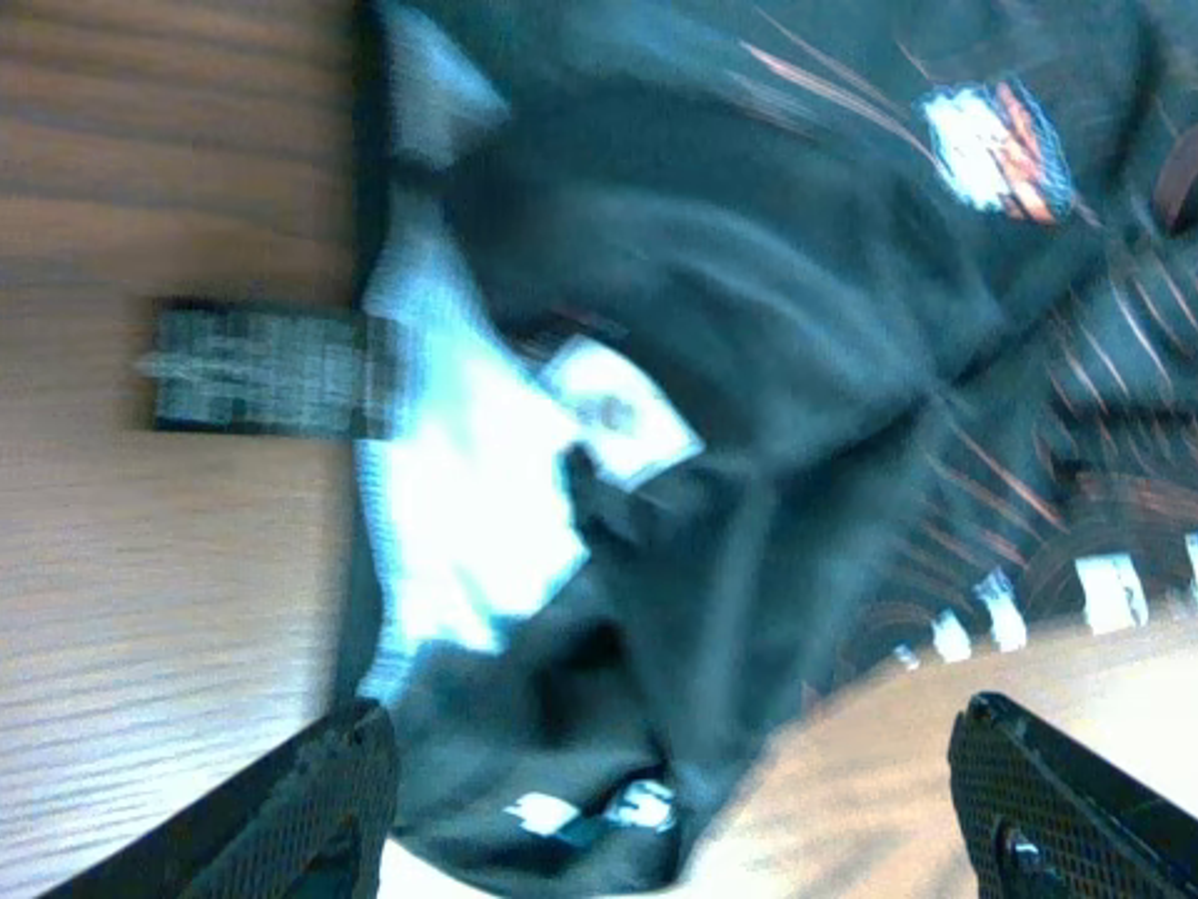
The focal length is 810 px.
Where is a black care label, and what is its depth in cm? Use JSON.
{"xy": [263, 370], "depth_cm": 18.3}
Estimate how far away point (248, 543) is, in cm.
18.1
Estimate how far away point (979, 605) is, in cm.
25.8
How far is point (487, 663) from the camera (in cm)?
19.8
